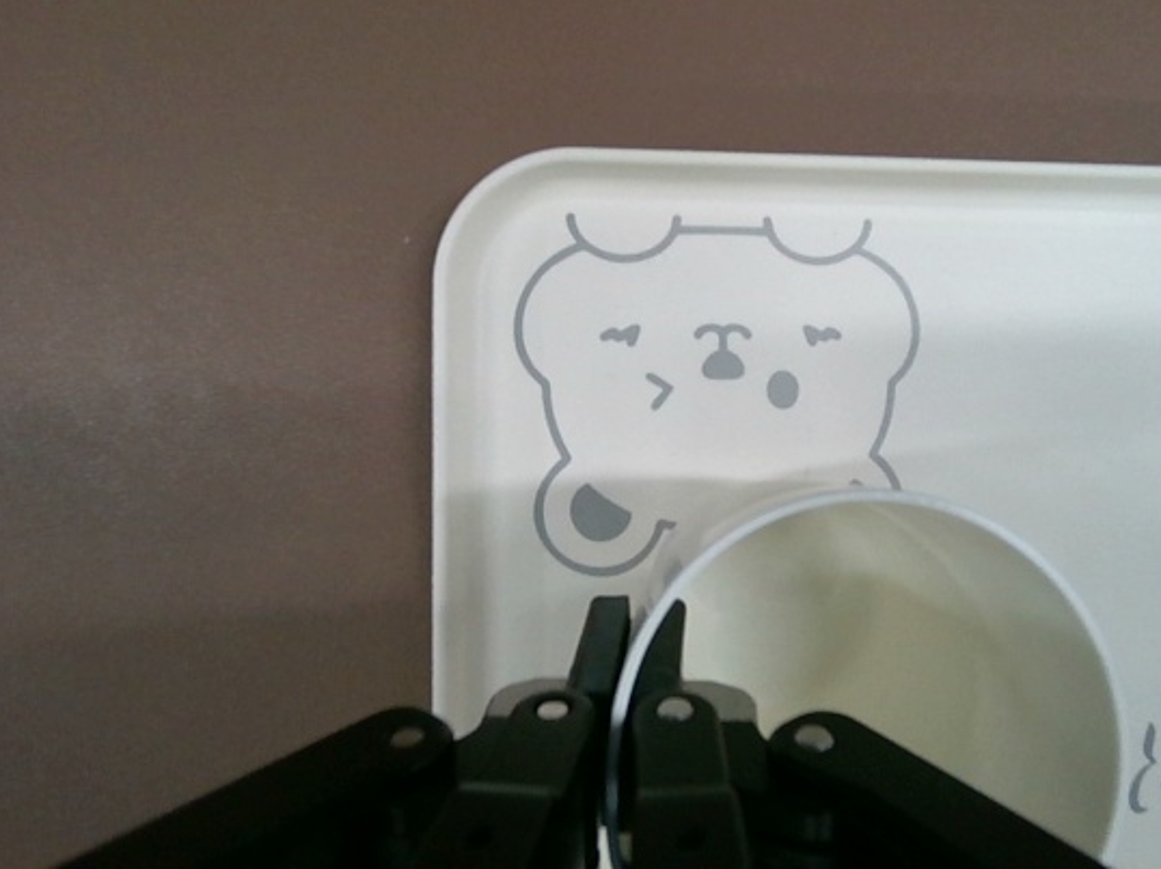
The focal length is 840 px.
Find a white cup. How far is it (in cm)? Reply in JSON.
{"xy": [888, 609], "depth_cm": 19.6}
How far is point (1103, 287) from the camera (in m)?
0.225
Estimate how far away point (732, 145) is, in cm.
21.8
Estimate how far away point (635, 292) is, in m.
0.211
